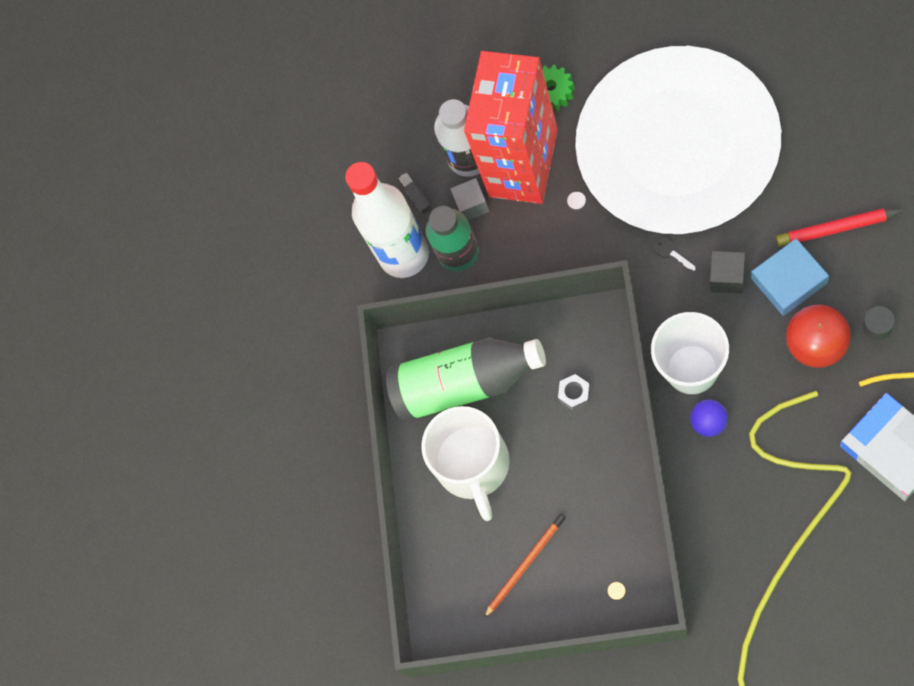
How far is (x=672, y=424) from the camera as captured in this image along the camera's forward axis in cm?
181.2

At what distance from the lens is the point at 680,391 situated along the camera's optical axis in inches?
71.56

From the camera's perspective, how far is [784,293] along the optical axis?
180.7 cm

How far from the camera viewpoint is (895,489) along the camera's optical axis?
1.737 metres

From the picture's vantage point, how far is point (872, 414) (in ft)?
5.744

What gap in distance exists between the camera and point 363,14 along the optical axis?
2.024m

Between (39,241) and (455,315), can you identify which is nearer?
(455,315)

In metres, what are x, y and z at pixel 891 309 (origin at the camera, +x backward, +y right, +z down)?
(-1.809, 0.473, -0.036)

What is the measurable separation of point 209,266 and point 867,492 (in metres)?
0.793

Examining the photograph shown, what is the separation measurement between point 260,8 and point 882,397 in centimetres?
88.7

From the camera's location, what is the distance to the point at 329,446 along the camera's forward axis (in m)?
1.869

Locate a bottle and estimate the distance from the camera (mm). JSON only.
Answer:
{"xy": [386, 223], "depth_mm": 1772}

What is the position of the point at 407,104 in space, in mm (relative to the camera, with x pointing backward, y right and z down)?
(-1979, -59, -283)

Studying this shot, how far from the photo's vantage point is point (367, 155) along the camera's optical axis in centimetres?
196.8

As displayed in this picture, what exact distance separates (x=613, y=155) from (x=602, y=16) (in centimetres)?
18.3

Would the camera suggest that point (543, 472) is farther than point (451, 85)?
No

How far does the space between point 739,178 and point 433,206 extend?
352mm
